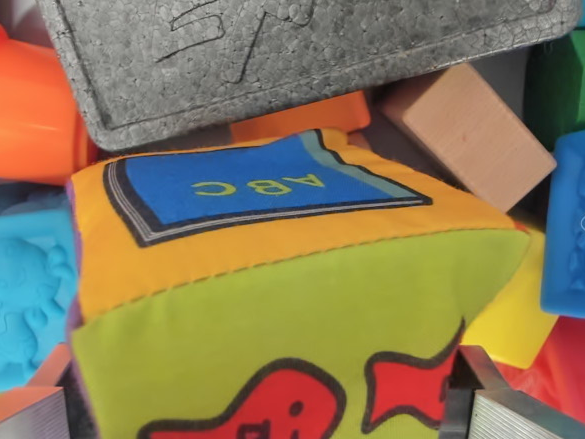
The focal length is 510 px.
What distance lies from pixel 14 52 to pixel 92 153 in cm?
3.4

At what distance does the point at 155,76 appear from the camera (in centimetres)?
13.1

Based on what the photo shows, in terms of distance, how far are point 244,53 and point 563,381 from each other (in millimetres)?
138

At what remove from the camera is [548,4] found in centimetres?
11.4

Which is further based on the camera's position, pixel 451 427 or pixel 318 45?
pixel 318 45

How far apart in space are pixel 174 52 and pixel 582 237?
0.123 metres

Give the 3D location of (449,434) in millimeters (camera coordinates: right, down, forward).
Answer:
(30, 42, 98)

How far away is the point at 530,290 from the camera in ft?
0.529

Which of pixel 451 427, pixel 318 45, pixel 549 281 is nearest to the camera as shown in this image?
pixel 451 427

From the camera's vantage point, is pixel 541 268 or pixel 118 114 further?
pixel 541 268

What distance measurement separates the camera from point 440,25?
0.391ft

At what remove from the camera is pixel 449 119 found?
5.71 inches

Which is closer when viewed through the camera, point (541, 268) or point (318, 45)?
point (318, 45)

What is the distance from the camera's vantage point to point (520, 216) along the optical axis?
0.564 ft

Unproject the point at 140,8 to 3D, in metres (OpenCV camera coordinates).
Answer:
(-0.037, -0.052, 0.126)

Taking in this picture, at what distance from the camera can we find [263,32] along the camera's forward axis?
0.407 feet

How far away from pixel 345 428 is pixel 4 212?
118 mm

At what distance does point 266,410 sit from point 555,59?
0.481 feet

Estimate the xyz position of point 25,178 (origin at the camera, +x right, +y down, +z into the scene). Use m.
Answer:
(-0.082, -0.013, 0.156)

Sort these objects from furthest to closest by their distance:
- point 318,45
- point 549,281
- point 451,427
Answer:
point 549,281 → point 318,45 → point 451,427

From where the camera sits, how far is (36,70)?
0.146 metres

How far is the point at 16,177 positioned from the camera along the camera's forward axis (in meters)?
0.156

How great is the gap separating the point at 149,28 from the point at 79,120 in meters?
0.038
